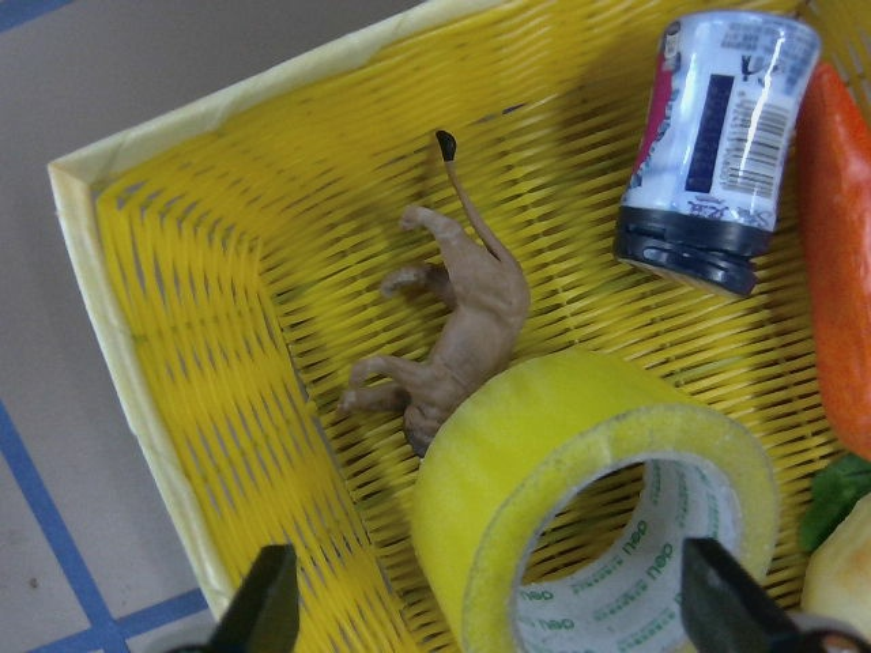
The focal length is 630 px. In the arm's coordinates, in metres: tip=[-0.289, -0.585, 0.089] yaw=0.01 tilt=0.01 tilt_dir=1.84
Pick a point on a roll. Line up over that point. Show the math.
Roll: at (573, 415)
Where the gripper would land: (484, 543)
Error right in the picture ≈ 0.026 m
Error up in the picture ≈ 0.032 m
Picture right, in the arm's axes = (cos(yaw), sin(yaw)) = (cos(0.01), sin(0.01)) = (1.000, 0.010)
Picture up, in the arm's axes = (-sin(yaw), cos(yaw)) = (-0.010, 1.000)
Move = error right × picture right + error up × picture up = 0.026 × (1.000, 0.010) + 0.032 × (-0.010, 1.000) = (0.026, 0.032) m
Goal = tip + move = (-0.289, -0.585) + (0.026, 0.032) = (-0.263, -0.553) m
Length of the move = √(0.026² + 0.032²) = 0.041 m
Lined up before moving (within 0.02 m)? 0.041 ≥ 0.02, so no
